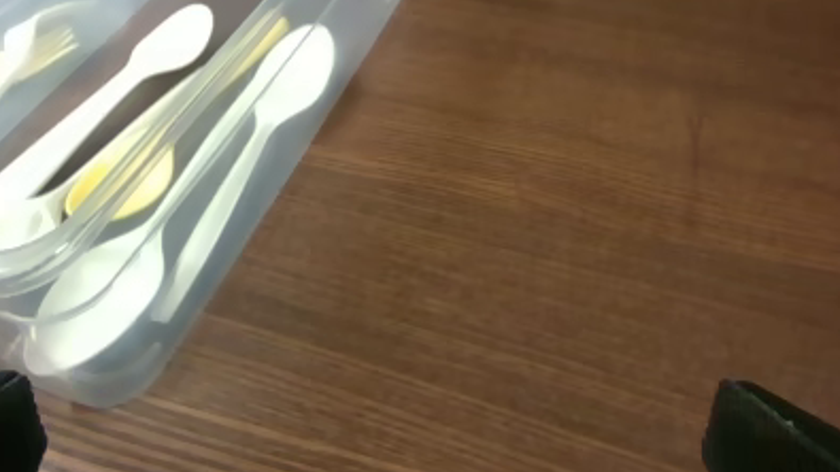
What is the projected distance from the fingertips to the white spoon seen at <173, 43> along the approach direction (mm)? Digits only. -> 280
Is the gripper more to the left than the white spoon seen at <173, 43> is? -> No
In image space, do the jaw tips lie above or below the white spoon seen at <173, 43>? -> Below
